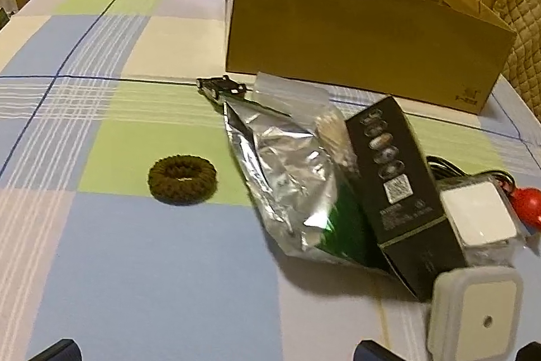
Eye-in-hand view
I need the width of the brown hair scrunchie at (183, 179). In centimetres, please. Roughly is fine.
5 centimetres
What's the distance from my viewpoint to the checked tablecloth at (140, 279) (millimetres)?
260 millimetres
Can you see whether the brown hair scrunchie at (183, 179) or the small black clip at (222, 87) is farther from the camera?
the small black clip
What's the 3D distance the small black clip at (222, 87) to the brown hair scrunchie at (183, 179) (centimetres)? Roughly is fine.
12 centimetres
